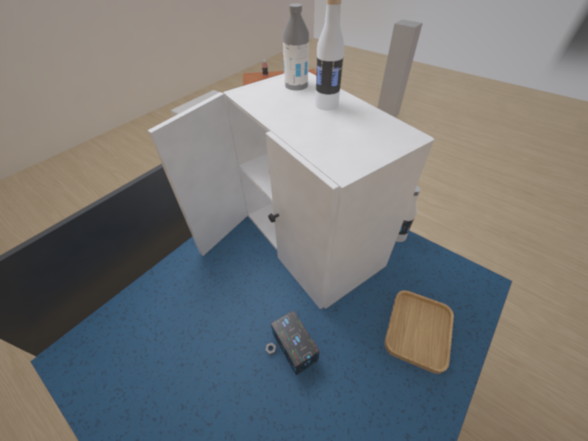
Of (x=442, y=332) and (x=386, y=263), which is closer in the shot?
(x=442, y=332)

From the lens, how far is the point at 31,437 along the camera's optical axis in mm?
1465

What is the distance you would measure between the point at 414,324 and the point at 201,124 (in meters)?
0.826

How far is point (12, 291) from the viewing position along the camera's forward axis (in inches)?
30.49

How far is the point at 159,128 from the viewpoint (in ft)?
2.284

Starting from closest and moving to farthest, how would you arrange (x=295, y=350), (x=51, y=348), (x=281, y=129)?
(x=281, y=129) < (x=295, y=350) < (x=51, y=348)

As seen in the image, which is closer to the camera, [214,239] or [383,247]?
[383,247]

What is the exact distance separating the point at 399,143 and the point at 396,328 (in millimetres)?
533

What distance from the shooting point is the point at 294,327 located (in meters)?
0.790

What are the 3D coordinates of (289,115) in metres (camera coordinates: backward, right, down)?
(-0.722, -0.012, -0.256)

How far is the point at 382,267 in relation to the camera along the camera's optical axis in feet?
3.270

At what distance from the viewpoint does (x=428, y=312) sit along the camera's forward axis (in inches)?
35.01

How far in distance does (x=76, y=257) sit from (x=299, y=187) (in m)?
0.711

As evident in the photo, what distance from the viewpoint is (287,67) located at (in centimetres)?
77.9

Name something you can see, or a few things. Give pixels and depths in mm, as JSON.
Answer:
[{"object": "box", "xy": [295, 342], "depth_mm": 763}, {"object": "tray", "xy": [420, 331], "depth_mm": 851}, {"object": "bottle", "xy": [295, 50], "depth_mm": 738}]

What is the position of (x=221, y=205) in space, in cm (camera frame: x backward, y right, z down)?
(-100.9, -24.7, -5.1)

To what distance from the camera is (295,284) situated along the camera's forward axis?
0.964m

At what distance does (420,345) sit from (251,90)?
85.1 cm
